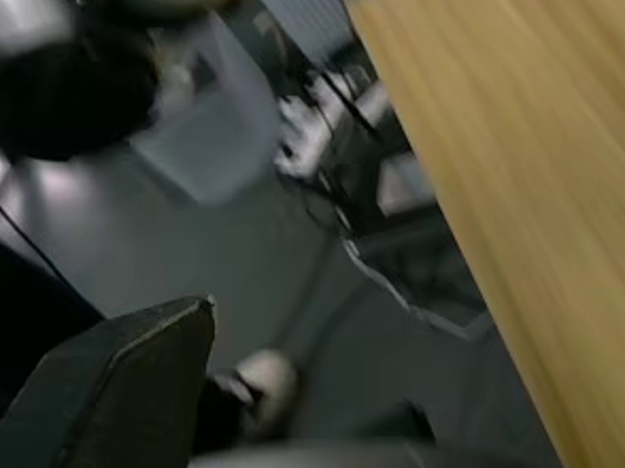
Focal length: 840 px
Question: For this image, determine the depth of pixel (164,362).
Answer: Maybe 8.8 cm.

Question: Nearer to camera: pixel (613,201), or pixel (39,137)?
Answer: The closer one is pixel (39,137).

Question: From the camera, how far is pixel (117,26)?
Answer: 32.4 cm or so.

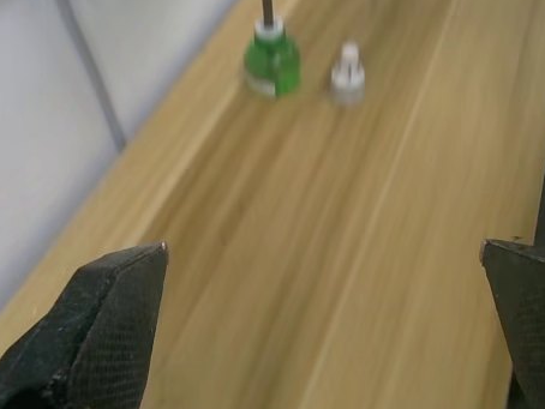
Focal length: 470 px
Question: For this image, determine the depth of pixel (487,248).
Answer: Maybe 10.7 cm.

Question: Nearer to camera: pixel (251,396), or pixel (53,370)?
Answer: The closer one is pixel (53,370).

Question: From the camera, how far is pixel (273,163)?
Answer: 34.6 cm or so.

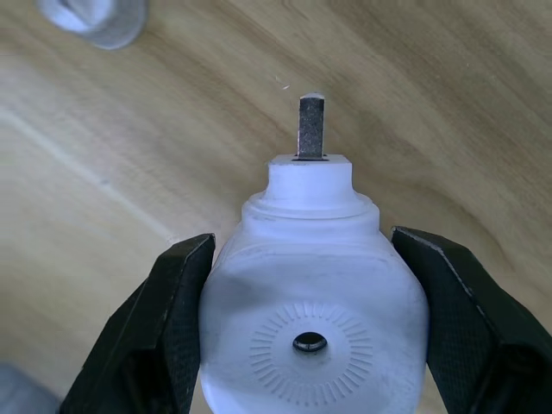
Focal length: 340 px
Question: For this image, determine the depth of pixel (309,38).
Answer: Maybe 11.4 cm.

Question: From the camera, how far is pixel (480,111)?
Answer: 11.6 cm or so.

